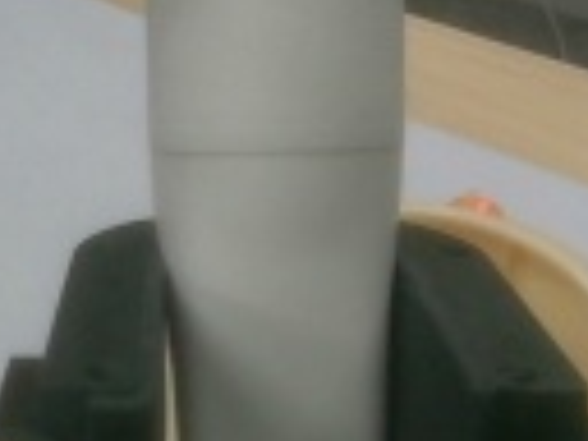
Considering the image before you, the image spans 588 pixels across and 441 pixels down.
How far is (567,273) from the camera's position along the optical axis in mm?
208

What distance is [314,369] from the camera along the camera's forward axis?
0.260 feet

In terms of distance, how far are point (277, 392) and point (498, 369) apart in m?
0.018

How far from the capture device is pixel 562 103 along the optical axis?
44.6cm

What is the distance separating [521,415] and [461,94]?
0.394 meters

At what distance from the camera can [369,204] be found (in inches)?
3.10

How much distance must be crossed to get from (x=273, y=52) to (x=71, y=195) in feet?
1.069

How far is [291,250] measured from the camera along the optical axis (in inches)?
3.01

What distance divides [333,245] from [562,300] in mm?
142

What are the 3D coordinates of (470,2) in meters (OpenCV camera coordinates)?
(0.297, -0.373, 1.759)

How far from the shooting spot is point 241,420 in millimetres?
81

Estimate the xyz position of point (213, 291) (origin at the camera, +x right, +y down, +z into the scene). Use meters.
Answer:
(-0.006, 0.006, 0.078)

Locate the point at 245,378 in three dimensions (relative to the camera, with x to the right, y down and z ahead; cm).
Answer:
(-0.4, 1.3, 7.9)

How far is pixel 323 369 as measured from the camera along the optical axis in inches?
3.13

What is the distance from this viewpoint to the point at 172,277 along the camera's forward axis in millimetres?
81

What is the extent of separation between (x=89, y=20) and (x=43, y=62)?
39 mm

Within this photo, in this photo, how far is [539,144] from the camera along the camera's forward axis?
1.394ft
